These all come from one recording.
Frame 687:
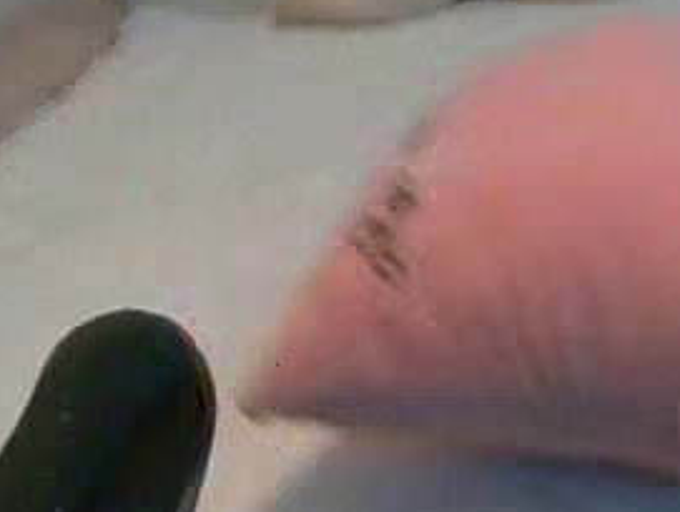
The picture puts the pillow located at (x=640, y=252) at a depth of 0.35 meters.
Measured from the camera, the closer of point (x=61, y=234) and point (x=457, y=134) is point (x=457, y=134).
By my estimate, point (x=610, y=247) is 0.35 meters from the camera.
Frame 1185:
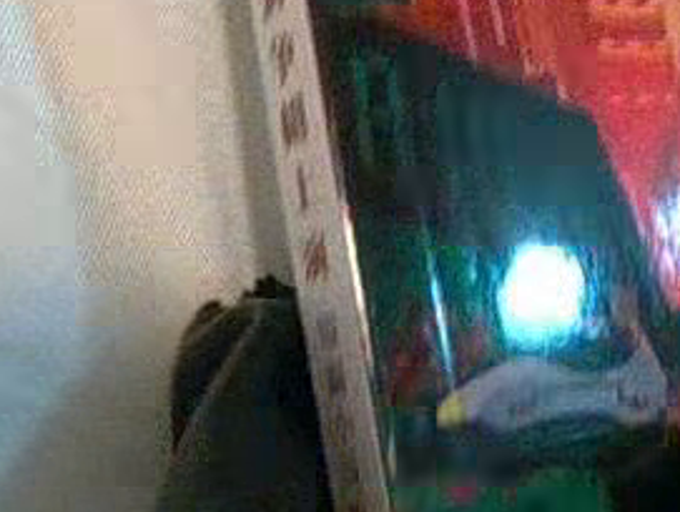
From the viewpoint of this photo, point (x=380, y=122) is 0.08 meters away.
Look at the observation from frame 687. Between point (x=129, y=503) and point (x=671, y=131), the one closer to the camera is point (x=129, y=503).
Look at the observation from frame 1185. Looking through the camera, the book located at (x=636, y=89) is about 0.09 meters away.
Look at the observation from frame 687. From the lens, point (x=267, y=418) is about 0.39 meters away.
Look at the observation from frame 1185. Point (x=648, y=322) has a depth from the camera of 0.09 meters.
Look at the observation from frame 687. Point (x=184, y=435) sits 0.09 meters from the camera.
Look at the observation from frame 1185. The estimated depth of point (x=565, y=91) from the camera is 0.09 meters.
